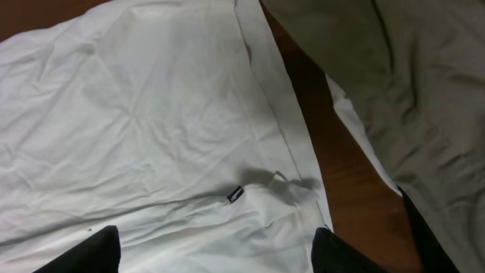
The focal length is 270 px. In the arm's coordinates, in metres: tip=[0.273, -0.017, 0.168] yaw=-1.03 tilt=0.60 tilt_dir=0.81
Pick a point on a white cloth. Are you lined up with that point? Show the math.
White cloth: pixel (113, 120)
Spot straight below the gripper: (247, 210)
Error right in the picture ~ -0.150 m
Error up in the picture ~ 0.096 m
Picture right, in the arm's axes = (cos(yaw), sin(yaw)) = (cos(-1.03), sin(-1.03)) = (0.515, -0.857)
Picture up, in the arm's axes = (-sin(yaw), cos(yaw)) = (0.857, 0.515)
Move = error right * picture right + error up * picture up = -0.150 * (0.515, -0.857) + 0.096 * (0.857, 0.515) = (0.005, 0.178) m
Goal = tip + move = (0.273, -0.017) + (0.005, 0.178) = (0.278, 0.161) m
Distance to move = sqrt(0.005**2 + 0.178**2) = 0.178 m
Lined up (within 0.02 m)? 0.178 >= 0.02, so no
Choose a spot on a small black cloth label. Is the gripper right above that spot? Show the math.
Small black cloth label: pixel (233, 196)
Spot straight below the gripper: (247, 210)
Error right in the picture ~ -0.013 m
Error up in the picture ~ 0.014 m
Picture right, in the arm's axes = (cos(yaw), sin(yaw)) = (cos(-1.03), sin(-1.03)) = (0.515, -0.857)
Picture up, in the arm's axes = (-sin(yaw), cos(yaw)) = (0.857, 0.515)
Move = error right * picture right + error up * picture up = -0.013 * (0.515, -0.857) + 0.014 * (0.857, 0.515) = (0.005, 0.018) m
Goal = tip + move = (0.273, -0.017) + (0.005, 0.018) = (0.278, 0.001) m
Distance to move = sqrt(0.005**2 + 0.018**2) = 0.019 m
Lined up (within 0.02 m)? 0.019 < 0.02, so yes
